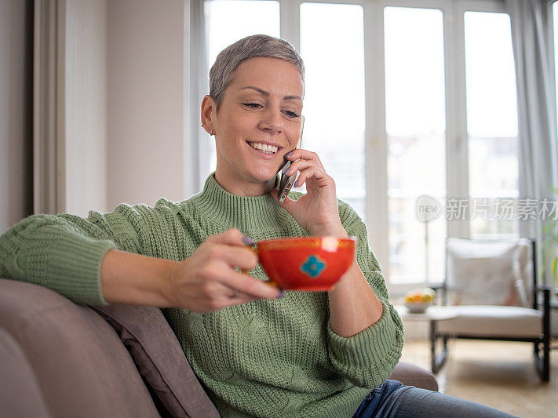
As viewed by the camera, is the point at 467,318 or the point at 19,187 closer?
the point at 19,187

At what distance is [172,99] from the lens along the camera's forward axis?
3.90 m

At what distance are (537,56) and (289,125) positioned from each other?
15.5ft

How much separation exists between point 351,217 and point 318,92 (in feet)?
12.7

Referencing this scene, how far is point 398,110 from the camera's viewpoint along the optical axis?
5.09m

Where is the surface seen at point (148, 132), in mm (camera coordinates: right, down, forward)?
(-994, -581, 3881)

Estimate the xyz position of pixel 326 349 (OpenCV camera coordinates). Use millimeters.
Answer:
(114, 335, 1216)

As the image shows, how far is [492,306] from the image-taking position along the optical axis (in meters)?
4.11

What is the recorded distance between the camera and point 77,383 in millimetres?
729

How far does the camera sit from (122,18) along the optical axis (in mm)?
3847

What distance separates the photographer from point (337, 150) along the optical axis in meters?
5.05

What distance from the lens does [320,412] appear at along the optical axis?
3.87 feet

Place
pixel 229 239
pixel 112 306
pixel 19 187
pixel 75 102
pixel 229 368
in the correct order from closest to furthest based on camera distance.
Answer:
1. pixel 229 239
2. pixel 112 306
3. pixel 229 368
4. pixel 19 187
5. pixel 75 102

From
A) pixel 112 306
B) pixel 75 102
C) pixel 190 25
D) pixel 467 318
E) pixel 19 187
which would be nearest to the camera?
pixel 112 306

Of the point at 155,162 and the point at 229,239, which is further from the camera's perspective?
the point at 155,162

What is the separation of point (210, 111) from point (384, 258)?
152 inches

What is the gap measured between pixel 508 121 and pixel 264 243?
512 cm

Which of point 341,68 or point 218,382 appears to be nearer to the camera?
point 218,382

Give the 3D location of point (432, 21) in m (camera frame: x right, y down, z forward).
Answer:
(1.55, -1.89, 5.15)

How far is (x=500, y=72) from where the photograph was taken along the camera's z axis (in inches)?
203

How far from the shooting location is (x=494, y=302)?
4163 mm

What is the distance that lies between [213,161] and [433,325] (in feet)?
8.06

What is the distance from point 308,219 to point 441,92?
14.2 ft
